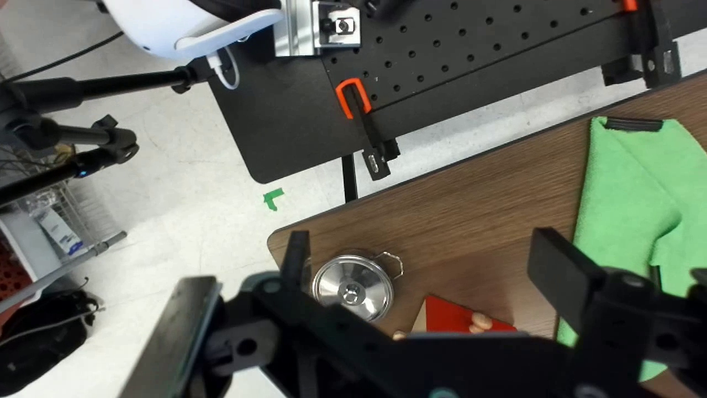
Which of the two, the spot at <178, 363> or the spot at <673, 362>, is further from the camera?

the spot at <673, 362>

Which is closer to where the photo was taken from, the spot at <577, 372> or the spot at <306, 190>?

the spot at <577, 372>

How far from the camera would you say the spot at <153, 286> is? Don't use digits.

one thousand six hundred thirty millimetres

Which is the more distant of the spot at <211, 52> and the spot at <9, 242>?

the spot at <9, 242>

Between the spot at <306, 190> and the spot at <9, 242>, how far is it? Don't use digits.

one thousand one millimetres

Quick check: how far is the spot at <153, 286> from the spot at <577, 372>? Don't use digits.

one thousand eight hundred three millimetres

